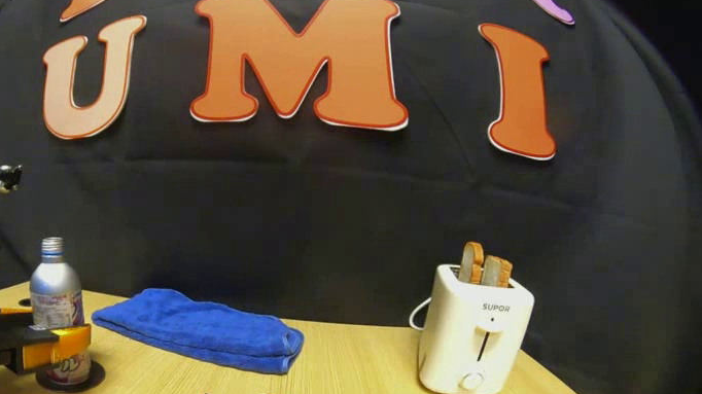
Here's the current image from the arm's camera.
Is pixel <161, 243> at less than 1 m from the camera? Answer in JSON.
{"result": true}

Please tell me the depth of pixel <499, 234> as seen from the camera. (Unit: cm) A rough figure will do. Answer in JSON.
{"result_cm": 63}

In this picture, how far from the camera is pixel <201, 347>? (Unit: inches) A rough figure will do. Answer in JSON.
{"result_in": 16}

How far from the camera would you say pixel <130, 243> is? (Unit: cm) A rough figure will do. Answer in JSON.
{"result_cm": 59}

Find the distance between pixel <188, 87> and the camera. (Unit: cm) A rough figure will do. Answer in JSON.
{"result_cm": 58}

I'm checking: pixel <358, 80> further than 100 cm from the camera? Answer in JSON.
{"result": false}

